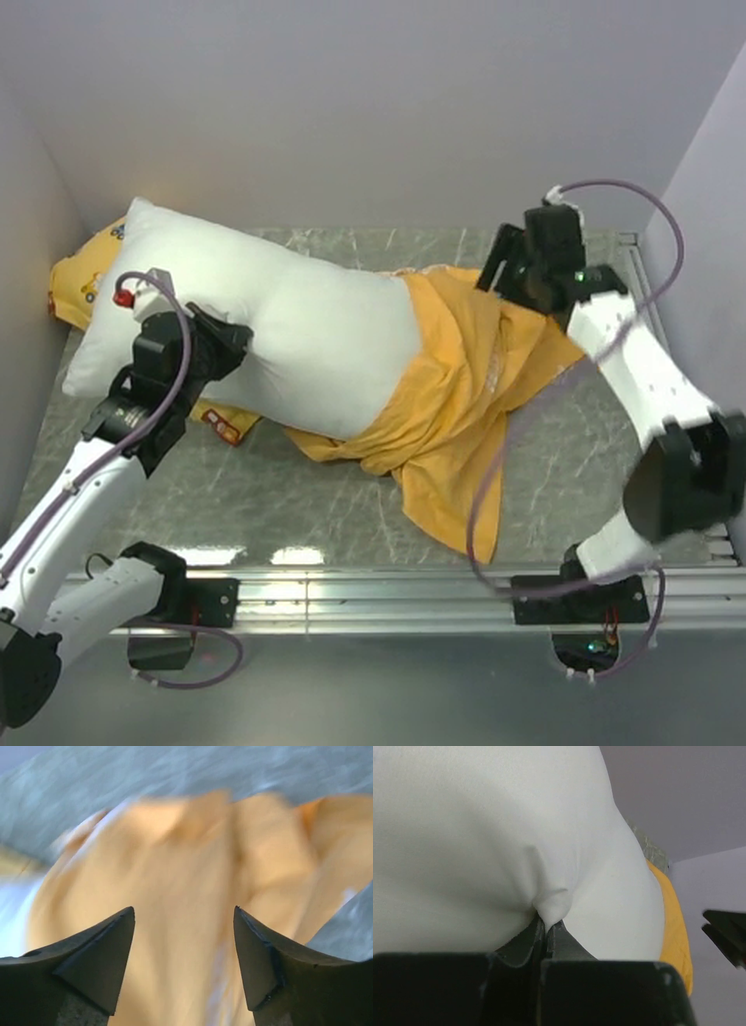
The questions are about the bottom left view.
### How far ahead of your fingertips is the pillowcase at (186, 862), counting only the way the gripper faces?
9.9 cm.

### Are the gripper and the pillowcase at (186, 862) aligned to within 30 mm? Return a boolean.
false

